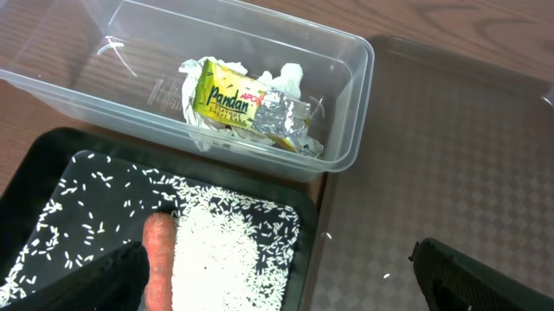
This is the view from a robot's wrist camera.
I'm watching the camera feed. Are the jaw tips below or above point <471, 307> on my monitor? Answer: above
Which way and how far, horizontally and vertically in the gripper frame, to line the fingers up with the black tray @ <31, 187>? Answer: left: 22.9 cm, down: 6.7 cm
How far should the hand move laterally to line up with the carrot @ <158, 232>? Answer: left: 10.8 cm
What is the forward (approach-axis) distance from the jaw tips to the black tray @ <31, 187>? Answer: 14.7 cm
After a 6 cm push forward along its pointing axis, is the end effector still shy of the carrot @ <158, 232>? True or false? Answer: true
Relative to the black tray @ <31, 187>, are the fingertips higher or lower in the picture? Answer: lower
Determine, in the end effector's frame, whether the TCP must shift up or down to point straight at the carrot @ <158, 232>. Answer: down
